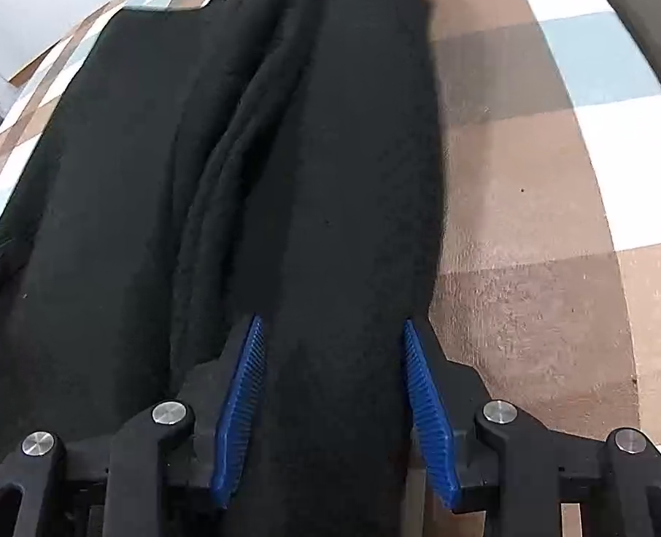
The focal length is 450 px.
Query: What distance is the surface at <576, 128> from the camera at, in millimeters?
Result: Its depth is about 153 mm.
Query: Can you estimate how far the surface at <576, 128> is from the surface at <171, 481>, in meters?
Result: Around 0.18 m, point to point.
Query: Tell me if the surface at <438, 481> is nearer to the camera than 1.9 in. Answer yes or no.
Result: No.
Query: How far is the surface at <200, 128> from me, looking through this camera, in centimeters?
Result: I'd estimate 21 cm.
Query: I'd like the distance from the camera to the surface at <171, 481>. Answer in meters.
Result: The surface at <171, 481> sits about 0.07 m away.
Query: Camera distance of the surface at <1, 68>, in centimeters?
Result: Its depth is about 239 cm.
